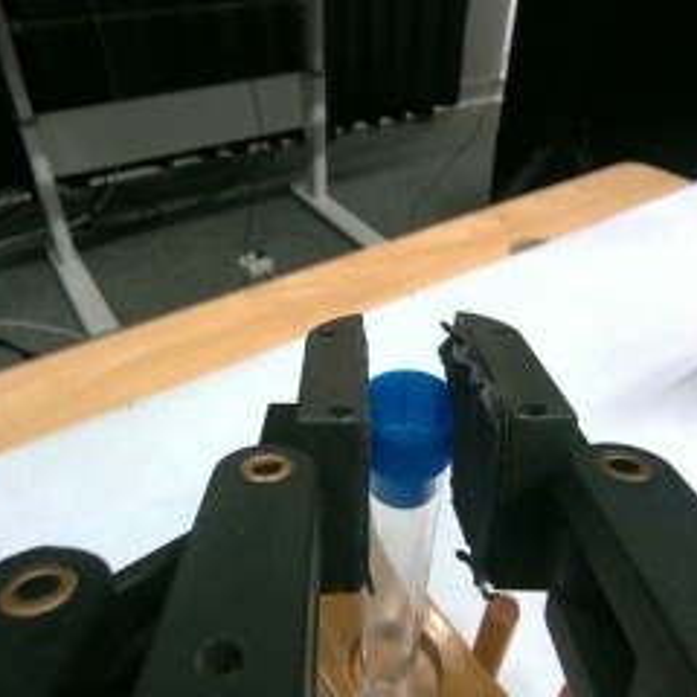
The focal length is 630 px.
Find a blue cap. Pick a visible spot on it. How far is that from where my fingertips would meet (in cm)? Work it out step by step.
Where the fingertips would meet: at (402, 391), depth ≈ 11.4 cm
Blue cap: at (410, 396), depth ≈ 9.3 cm
Ahead = object depth - fingertip depth = 9.3 - 11.4 = -2.1 cm
Right of the fingertips ≈ 0.0 cm
Down from the fingertips ≈ -0.1 cm
Distance = sqrt(ahead^2 + right^2 + down^2) = sqrt((-2.1)^2 + 0.0^2 + (-0.1)^2) = 2.1 cm
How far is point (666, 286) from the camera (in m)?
0.450
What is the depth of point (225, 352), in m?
0.415
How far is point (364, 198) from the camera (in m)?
2.037
